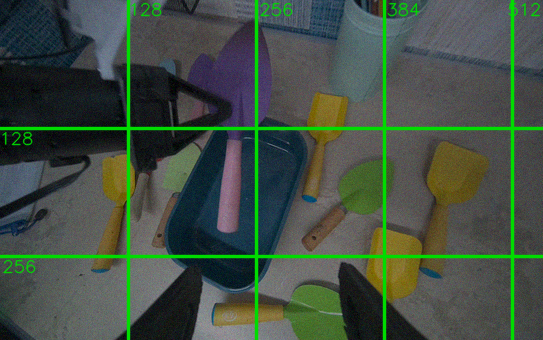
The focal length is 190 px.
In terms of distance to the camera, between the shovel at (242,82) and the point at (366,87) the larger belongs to the point at (366,87).
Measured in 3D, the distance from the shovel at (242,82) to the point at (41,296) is 505 millimeters.
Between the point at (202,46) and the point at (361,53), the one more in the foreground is the point at (361,53).
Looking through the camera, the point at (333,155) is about 368 millimeters away.
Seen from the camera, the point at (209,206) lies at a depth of 356 millimeters.
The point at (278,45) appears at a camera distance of 471 millimeters.
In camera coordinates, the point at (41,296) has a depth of 345 millimeters.
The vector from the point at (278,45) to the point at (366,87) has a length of 237 millimeters.
